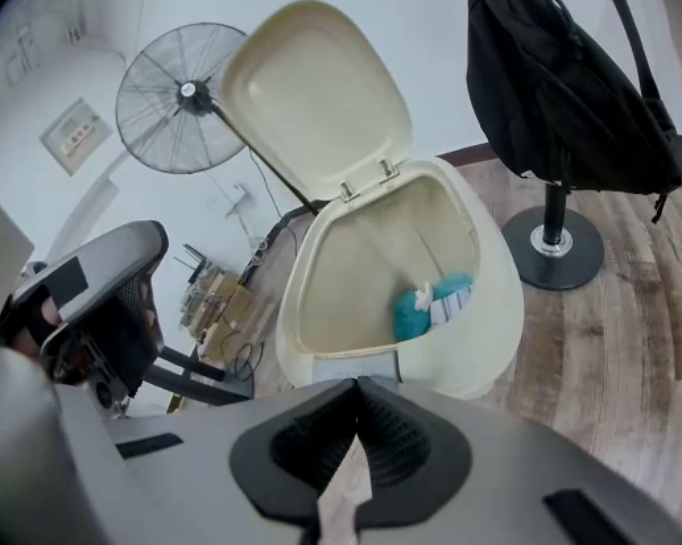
Q1. Tell me how far into the scene the lid located at 314,98 sits, measured from the camera.
[a] 416 millimeters
[b] 1562 millimeters
[c] 806 millimeters
[d] 215 millimeters
A1. d

Q2. which of the point at 474,135 and the point at 517,195 does the camera see from farther away
[a] the point at 474,135
[b] the point at 517,195
A2. a

Q3. Say whether the point at 492,182 is located less than 2000 millimeters from the camera that shot this.
[a] Yes
[b] No
A3. a

Q4. Could you tell me how far apart the lid located at 314,98 and the point at 492,182 really are?
[a] 2828 millimeters
[b] 1584 millimeters
[c] 887 millimeters
A4. c

Q5. What's the spatial distance between the point at 474,135 and the point at 271,268?
[a] 2964 millimeters
[b] 1667 millimeters
A5. b

Q6. Checking: how far is the point at 271,268 from my camera right now?
[a] 3109 millimeters
[b] 1688 millimeters
[c] 917 millimeters
A6. b

Q7. How far away from the viewer does the point at 191,257 sit?
[a] 190 millimeters
[b] 790 millimeters
[c] 388 millimeters
[d] 1609 millimeters
A7. d

Q8. Does the point at 387,132 lie beyond 400 millimeters of the camera?
[a] Yes
[b] No
A8. b

